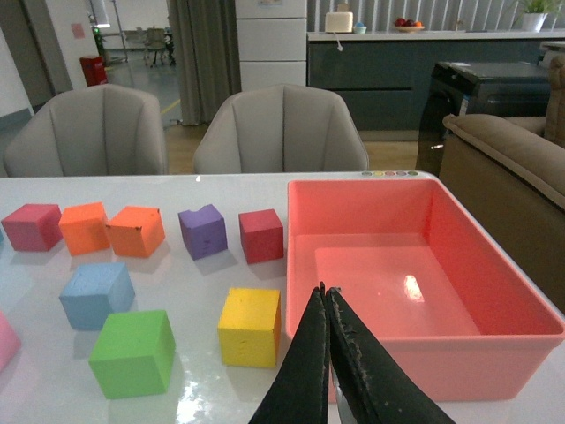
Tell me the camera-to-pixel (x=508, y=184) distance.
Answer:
1209 millimeters
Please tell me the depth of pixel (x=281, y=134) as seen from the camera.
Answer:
1055 millimeters
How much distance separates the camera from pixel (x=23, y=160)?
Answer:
1006 millimeters
